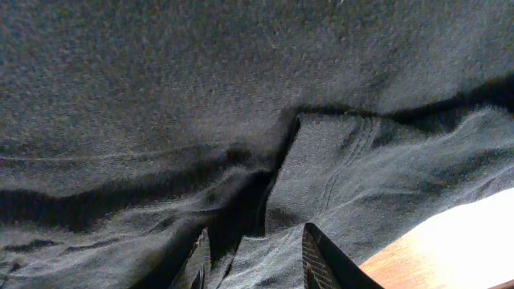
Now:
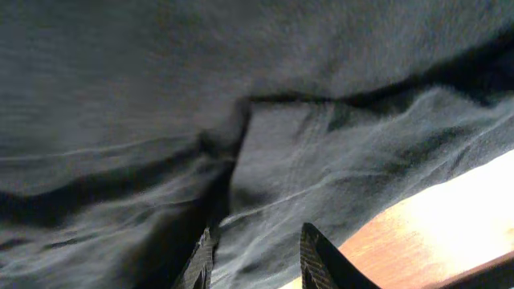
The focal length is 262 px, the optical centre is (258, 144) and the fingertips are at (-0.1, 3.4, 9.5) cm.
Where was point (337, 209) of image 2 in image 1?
[364, 227]
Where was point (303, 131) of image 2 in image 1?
[347, 146]
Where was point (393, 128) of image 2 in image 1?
[433, 146]
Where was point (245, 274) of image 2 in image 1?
[263, 287]
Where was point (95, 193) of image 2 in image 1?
[124, 198]
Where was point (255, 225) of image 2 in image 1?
[278, 237]
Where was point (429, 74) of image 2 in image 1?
[477, 93]
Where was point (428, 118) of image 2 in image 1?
[471, 138]
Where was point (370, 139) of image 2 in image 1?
[407, 156]
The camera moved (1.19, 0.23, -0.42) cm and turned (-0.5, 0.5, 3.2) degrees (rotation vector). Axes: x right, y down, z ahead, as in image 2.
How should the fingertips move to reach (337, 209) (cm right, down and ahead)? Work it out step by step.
In image 1: (364, 227)
Lens distortion: small
With the camera's turn undone = (364, 227) rotated by (0.5, -0.5, -3.2) degrees = (365, 218)
Shift in x = 365 - 337 = 28 px
Pixels from centre = 365 - 258 = 107 px
Depth = (focal length × move right - pixels from centre × move ahead) / shift = (262 × 1.19 - 107 × (-0.42)) / 28 = (311.78 - (-44.94)) / 28 = 356.72 / 28 = 12.7 cm
Right of the camera = (x - centre x) × depth / focal length = (337 - 258) × 12.7 / 262 = 3.8 cm
Down from the camera = (y - centre y) × depth / focal length = (209 - 144) × 12.7 / 262 = 3.2 cm
Offset = (right, down, depth) - fingertips = (3.8, 3.2, 12.7) - (-0.1, 3.4, 9.5) = (3.9, -0.2, 3.2) cm
Between the fingers? no
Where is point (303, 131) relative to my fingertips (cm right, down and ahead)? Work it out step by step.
In image 1: (347, 146)
Lens distortion: small
With the camera's turn undone = (347, 146) rotated by (0.5, -0.5, -3.2) degrees = (344, 139)
Shift in x = 344 - 303 = 41 px
Pixels from centre = 344 - 258 = 86 px
Depth = (focal length × move right - pixels from centre × move ahead) / shift = (262 × 1.19 - 86 × (-0.42)) / 41 = (311.78 - (-36.12)) / 41 = 347.9 / 41 = 8.5 cm
Right of the camera = (x - centre x) × depth / focal length = (303 - 258) × 8.5 / 262 = 1.5 cm
Down from the camera = (y - centre y) × depth / focal length = (131 - 144) × 8.5 / 262 = -0.4 cm
Offset = (right, down, depth) - fingertips = (1.5, -0.4, 8.5) - (-0.1, 3.4, 9.5) = (1.6, -3.8, -1.0) cm
Between the fingers? no
